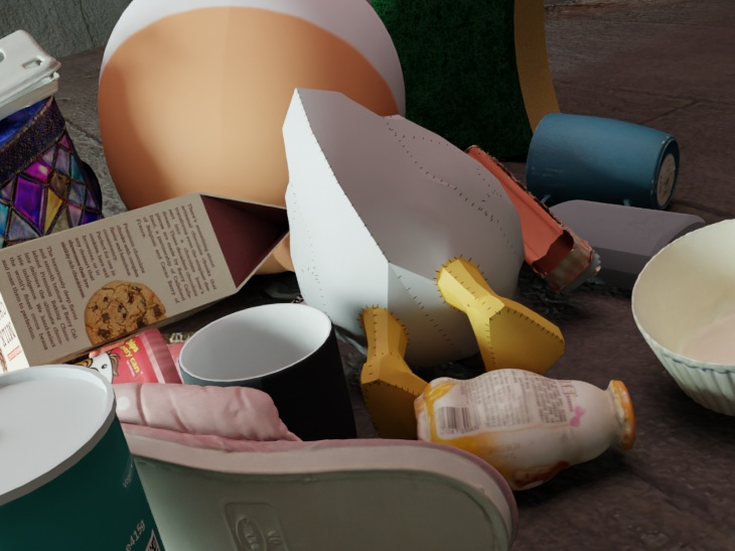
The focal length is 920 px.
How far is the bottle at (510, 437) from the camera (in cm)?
47.9
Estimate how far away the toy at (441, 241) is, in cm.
60.3
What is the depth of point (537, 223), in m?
0.647
